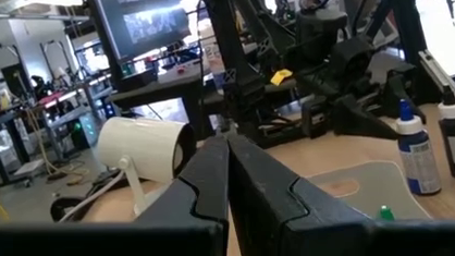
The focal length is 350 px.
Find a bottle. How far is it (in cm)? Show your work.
Pixel: (413, 142)
Edge pixels: (402, 99), (427, 194)
Span in pixels = sqrt((427 - 402)^2 + (194 - 99)^2) = 98 px
True span: about 12.2 cm
Distance from the camera = focal length * true span / span in pixels = 350 * 12.2 / 98 = 43.6 cm
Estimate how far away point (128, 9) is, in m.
1.422
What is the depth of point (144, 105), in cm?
136.8
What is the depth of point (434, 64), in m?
0.688
